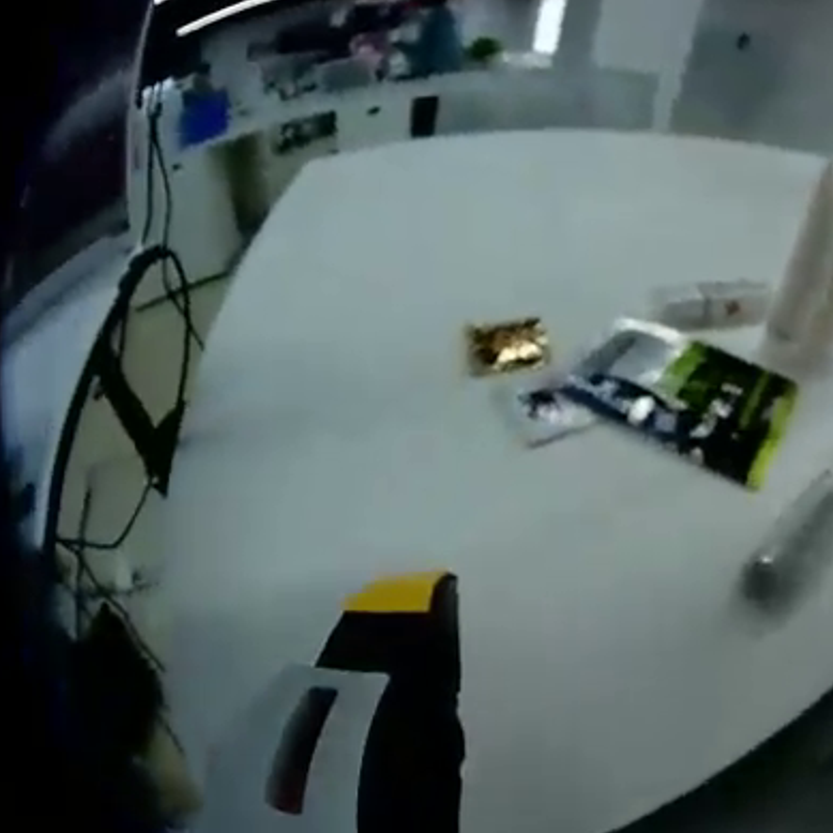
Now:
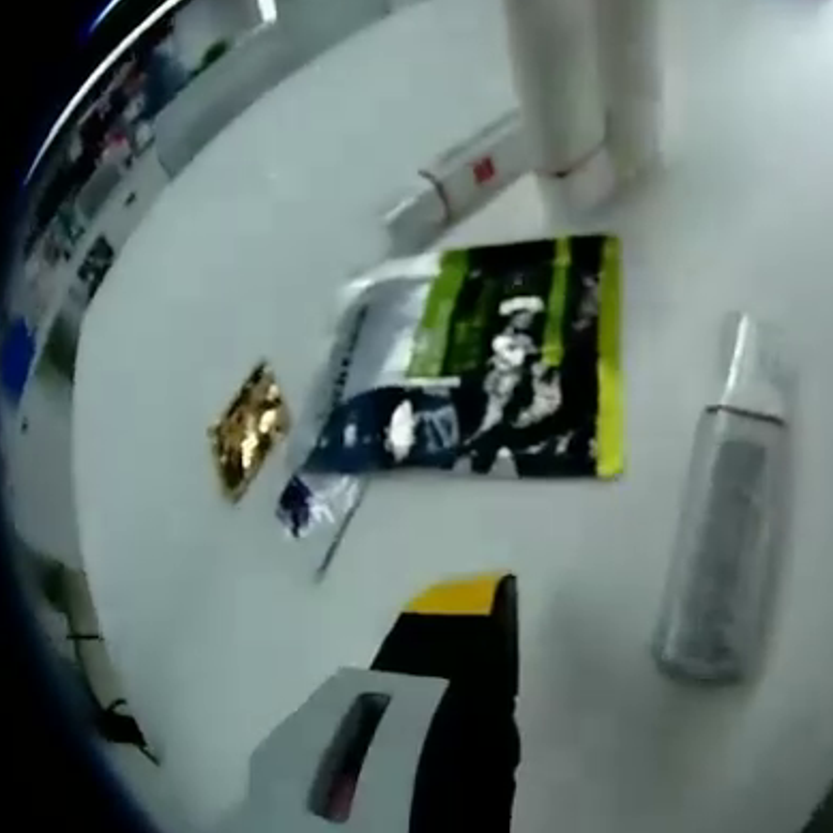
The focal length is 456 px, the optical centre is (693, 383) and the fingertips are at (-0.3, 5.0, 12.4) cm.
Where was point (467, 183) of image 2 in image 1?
[722, 309]
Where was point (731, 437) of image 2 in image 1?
out of view
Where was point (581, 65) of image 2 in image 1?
[821, 285]
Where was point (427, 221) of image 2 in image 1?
[689, 315]
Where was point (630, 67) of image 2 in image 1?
out of view
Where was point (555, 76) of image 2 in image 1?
[809, 284]
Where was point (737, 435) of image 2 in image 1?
out of view
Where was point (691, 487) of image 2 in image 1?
[802, 503]
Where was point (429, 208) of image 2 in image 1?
[693, 309]
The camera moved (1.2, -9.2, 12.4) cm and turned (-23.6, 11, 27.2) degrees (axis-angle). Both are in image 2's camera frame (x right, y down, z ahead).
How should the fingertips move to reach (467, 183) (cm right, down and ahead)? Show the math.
Match in image 1: (722, 309)
Lens distortion: too large to triangulate
Estimated depth ≈ 21.4 cm
Right of the camera ≈ -12.6 cm
Down from the camera ≈ -11.2 cm
Offset = (right, down, depth) − fingertips = (-12.6, -11.2, 21.4) − (-0.3, 5.0, 12.4) = (-12.3, -16.2, 9.0) cm
Is that point where the fingertips would close? no
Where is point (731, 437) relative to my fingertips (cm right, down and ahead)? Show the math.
Match in image 1: out of view, so can't triangulate
Estimated depth ≈ 13.8 cm
Right of the camera = (x − centre x) × depth / focal length = (731 − 693) × 13.8 / 456 = 1.1 cm
Down from the camera = (y − centre y) × depth / focal length = (437 − 383) × 13.8 / 456 = 1.6 cm
Offset = (right, down, depth) − fingertips = (1.1, 1.6, 13.8) − (-0.3, 5.0, 12.4) = (1.4, -3.4, 1.4) cm
Is that point where the fingertips would close? no
